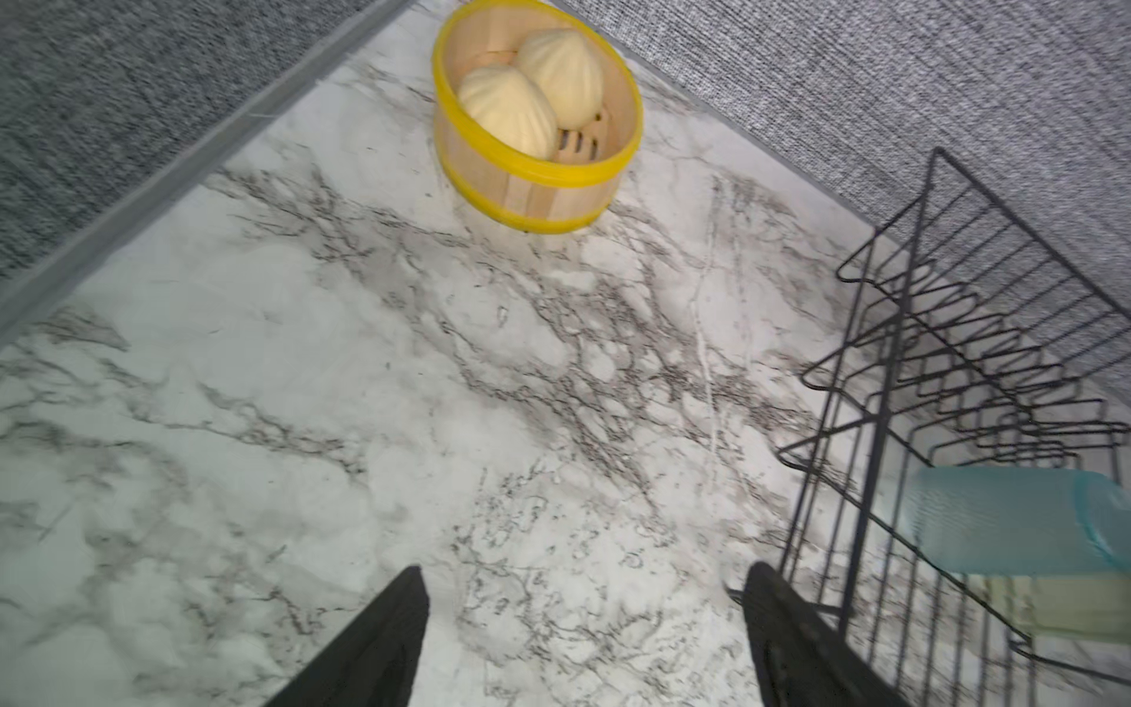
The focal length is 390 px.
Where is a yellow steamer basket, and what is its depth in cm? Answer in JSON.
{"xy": [536, 195], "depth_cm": 29.1}
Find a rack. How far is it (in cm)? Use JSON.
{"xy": [909, 376], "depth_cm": 42.0}
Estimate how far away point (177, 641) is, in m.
0.190
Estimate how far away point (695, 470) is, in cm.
30.6
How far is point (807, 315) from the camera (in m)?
0.400
